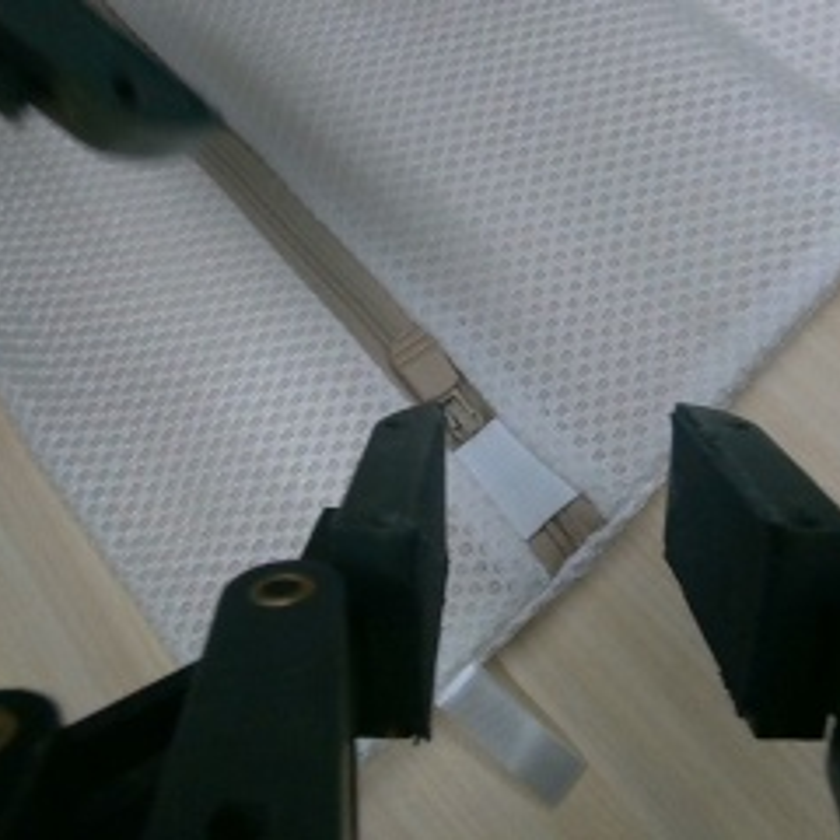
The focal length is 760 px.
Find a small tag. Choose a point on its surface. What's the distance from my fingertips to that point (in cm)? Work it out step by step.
Where the fingertips would meet: pixel (552, 463), depth ≈ 11.2 cm
Small tag: pixel (512, 736), depth ≈ 15.1 cm
Forward = object depth - fingertip depth = 15.1 - 11.2 = 3.9 cm
Right of the fingertips ≈ -0.5 cm
Down from the fingertips ≈ 5.7 cm
Distance = √(forward² + right² + down²) = √(3.9² + (-0.5)² + 5.7²) = 6.9 cm
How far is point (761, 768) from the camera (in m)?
0.145
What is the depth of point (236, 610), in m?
0.066
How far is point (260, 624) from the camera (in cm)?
6.4
